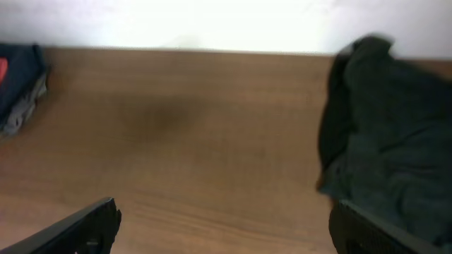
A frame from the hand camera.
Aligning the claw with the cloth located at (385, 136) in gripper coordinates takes 29.7 cm right and 12.1 cm down.
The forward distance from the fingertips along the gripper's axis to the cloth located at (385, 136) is 30.6 cm.
